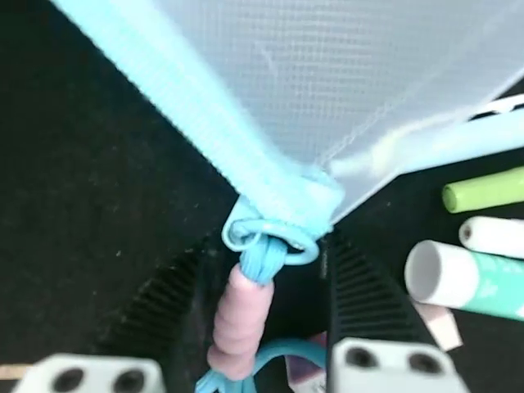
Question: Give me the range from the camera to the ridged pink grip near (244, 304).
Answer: It's about 4.3 in away.

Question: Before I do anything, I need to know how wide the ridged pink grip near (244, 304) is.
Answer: Around 0.6 in across.

